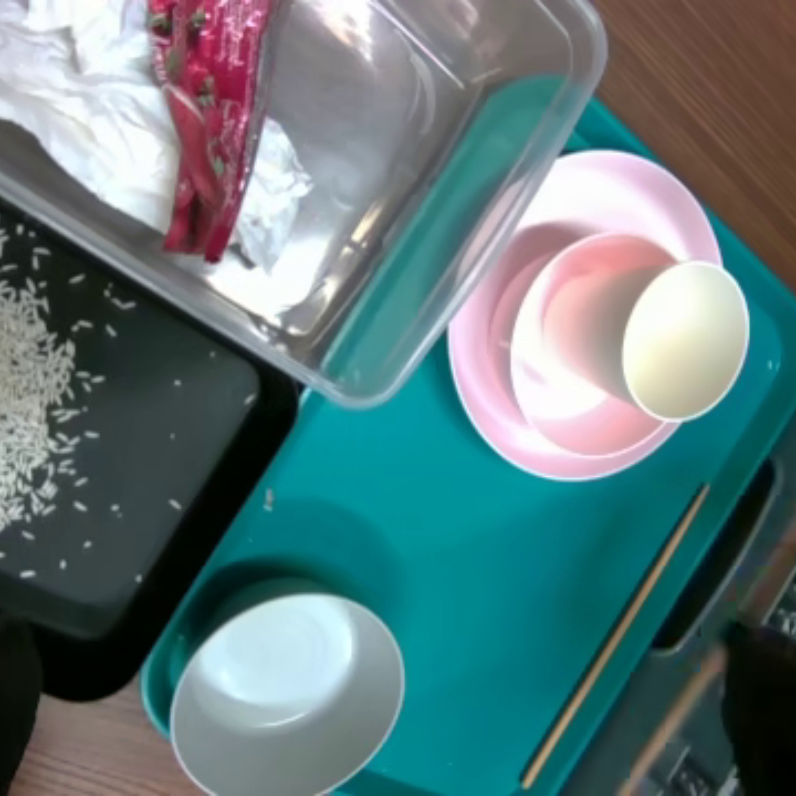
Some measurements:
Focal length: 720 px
Prompt: Lateral offset direction of the white napkin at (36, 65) relative to the TCP: left or right?
Response: left

Prompt: Approach-axis distance from fingertips to the cup at (644, 328), please. Use inches. Digits only.
Response: 9.6

Prompt: How far left/right must the TCP travel to sit in line with the cup at (644, 328) (inches)? Digits only. Count left as positive.
Response: -4.8

Prompt: State the up/down offset of the white napkin from the gripper's pointing line in the tool frame. Use inches. Digits only. Use signs: + is up.
Response: 2.7

Prompt: How far forward must the end effector still travel before its fingertips draw even with the white napkin (inches)? Digits only.
Response: 9.2

